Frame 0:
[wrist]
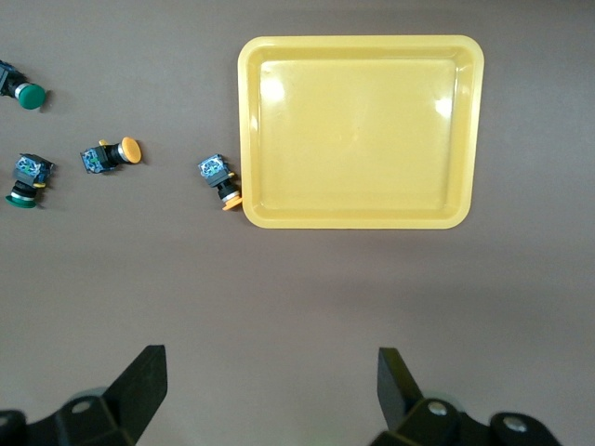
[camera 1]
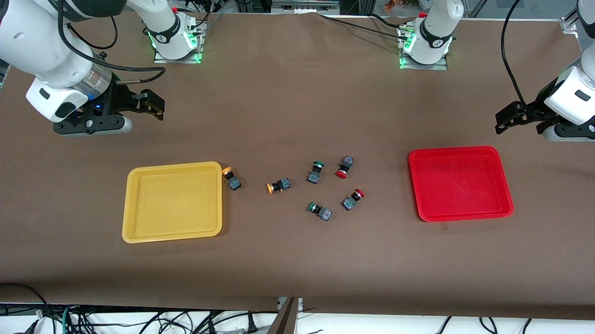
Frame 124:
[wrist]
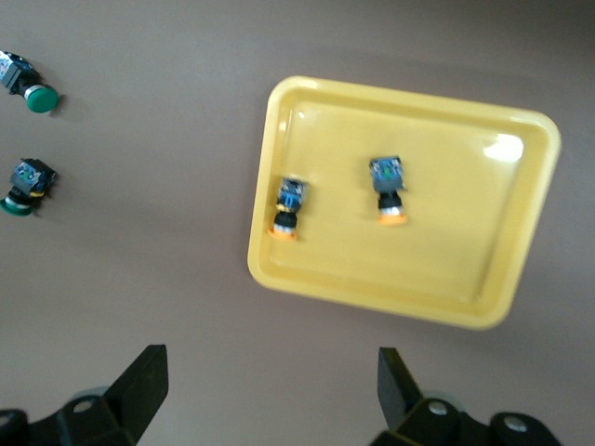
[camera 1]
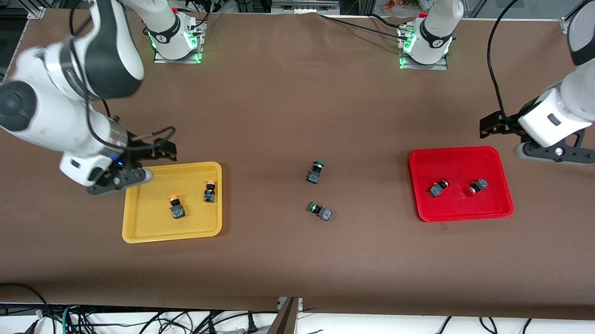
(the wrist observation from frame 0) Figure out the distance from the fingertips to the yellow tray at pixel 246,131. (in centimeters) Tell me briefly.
40.1 cm away.

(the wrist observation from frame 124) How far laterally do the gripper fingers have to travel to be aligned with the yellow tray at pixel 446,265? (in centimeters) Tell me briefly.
Probably 20.6 cm to the right.

